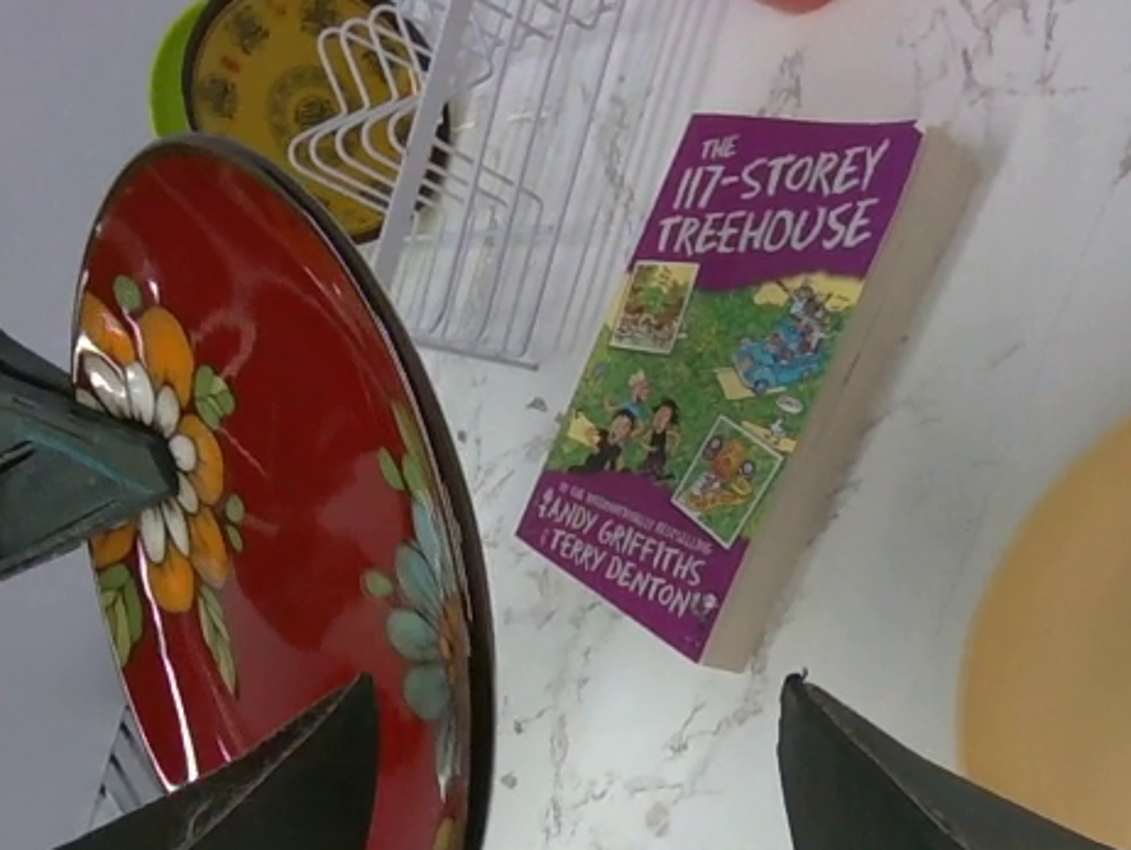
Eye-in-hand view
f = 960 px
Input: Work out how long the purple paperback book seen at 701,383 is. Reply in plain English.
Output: 7.6 inches.
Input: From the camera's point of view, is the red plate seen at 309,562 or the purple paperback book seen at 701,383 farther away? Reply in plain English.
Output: The purple paperback book lies farther out.
